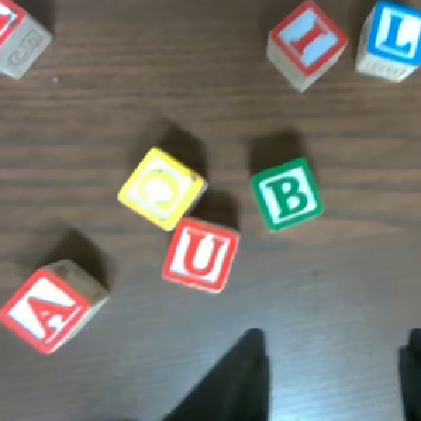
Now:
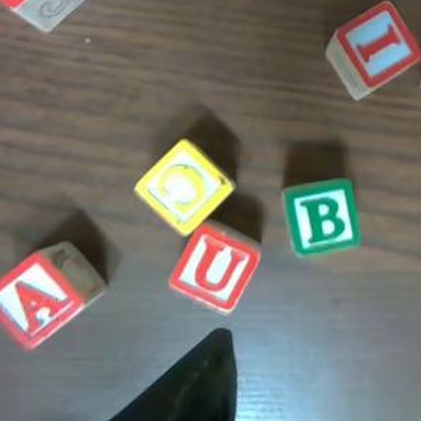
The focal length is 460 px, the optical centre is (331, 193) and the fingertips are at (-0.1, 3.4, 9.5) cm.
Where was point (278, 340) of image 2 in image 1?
[270, 314]
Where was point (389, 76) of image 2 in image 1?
[323, 64]
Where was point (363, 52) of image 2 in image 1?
[297, 47]
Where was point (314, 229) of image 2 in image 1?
[281, 206]
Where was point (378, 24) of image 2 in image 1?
[304, 21]
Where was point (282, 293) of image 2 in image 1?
[266, 272]
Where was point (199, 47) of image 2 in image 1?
[154, 69]
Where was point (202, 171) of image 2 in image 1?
[174, 172]
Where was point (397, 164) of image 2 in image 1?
[348, 141]
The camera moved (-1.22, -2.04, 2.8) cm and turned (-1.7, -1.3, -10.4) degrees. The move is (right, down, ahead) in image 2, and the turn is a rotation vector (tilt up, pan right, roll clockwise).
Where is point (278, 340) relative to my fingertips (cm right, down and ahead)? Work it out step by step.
Same point in image 1: (270, 314)
Lens distortion: small
Without the rotation = (270, 314) rotated by (1.7, 1.3, 10.4) degrees = (262, 287)
Shift in y = 287 - 340 = -53 px
Pixels from centre = 287 - 193 = 94 px
Depth = (focal length * move down - pixels from centre * move ahead) / shift = (460 * (-2.04) - 94 * 2.8) / (-53) = (-938.4 - 263.2) / (-53) = -1201.6 / (-53) = 22.7 cm
Right of the camera = (x - centre x) * depth / focal length = (278 - 331) * 22.7 / 460 = -2.6 cm
Down from the camera = (y - centre y) * depth / focal length = (340 - 193) * 22.7 / 460 = 7.3 cm
Offset = (right, down, depth) - fingertips = (-2.6, 7.3, 22.7) - (-0.1, 3.4, 9.5) = (-2.5, 3.9, 13.2) cm
Would the fingertips close on that exact spot? no
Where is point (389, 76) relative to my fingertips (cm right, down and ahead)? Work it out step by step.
Same point in image 1: (323, 64)
Lens distortion: small
Without the rotation = (323, 64) rotated by (1.7, 1.3, 10.4) degrees = (358, 51)
Shift in x = 358 - 389 = -31 px
Pixels from centre = 358 - 331 = 27 px
Depth = (focal length * move right - pixels from centre * move ahead) / shift = (460 * (-1.22) - 27 * 2.8) / (-31) = (-561.2 - 75.6) / (-31) = -636.8 / (-31) = 20.5 cm
Right of the camera = (x - centre x) * depth / focal length = (389 - 331) * 20.5 / 460 = 2.6 cm
Down from the camera = (y - centre y) * depth / focal length = (76 - 193) * 20.5 / 460 = -5.2 cm
Offset = (right, down, depth) - fingertips = (2.6, -5.2, 20.5) - (-0.1, 3.4, 9.5) = (2.7, -8.6, 11.0) cm
Would the fingertips close on that exact spot? no
